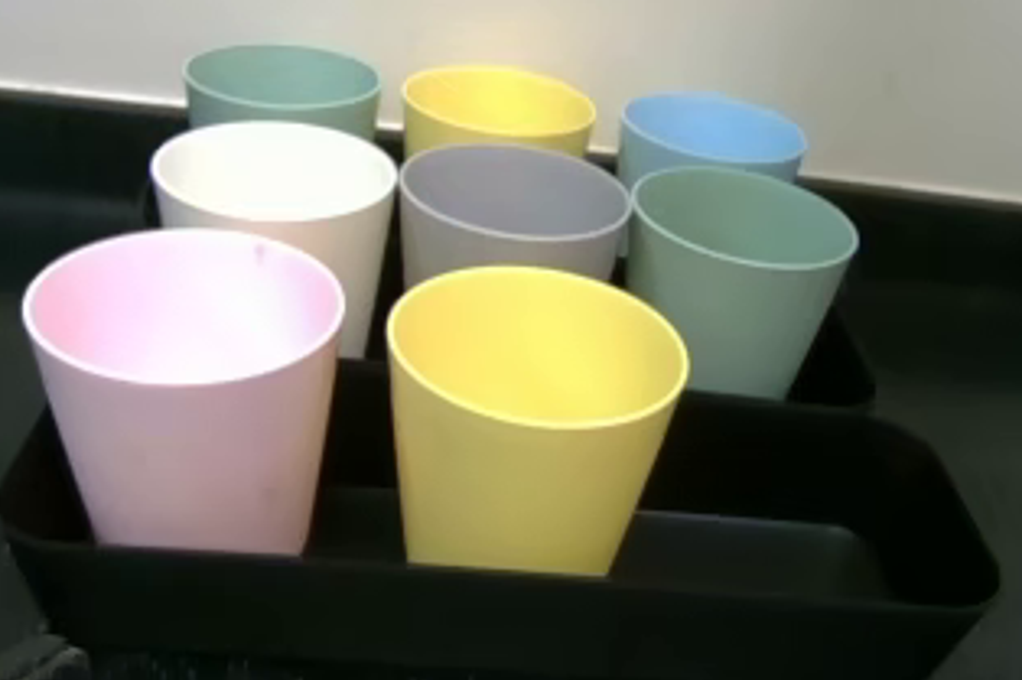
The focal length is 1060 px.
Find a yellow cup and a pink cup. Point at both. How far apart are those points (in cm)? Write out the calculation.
Yellow cup: at (538, 359), depth: about 30.7 cm
Pink cup: at (183, 317), depth: about 29.1 cm
Gap across the image: about 9.9 cm
Depth gap = 30.7 - 29.1 = 1.6 cm
Distance = sqrt(gap across the image^2 + depth gap^2) = sqrt(9.9^2 + 1.6^2) = 10.0 cm
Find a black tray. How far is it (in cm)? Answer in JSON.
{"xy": [763, 548], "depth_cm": 35.0}
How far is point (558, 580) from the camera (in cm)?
26.2
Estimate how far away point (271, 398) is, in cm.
24.9
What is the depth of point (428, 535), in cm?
27.7
